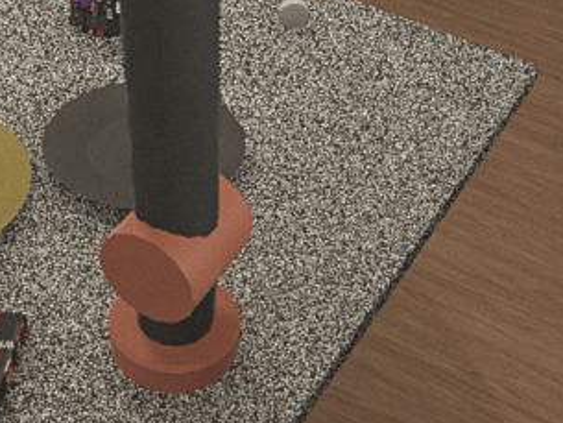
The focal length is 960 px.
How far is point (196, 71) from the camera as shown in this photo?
605 millimetres

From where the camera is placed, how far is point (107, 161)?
0.98m

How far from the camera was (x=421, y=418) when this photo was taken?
190.3cm

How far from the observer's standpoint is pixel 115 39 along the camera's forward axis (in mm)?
1150

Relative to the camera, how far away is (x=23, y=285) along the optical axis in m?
0.85
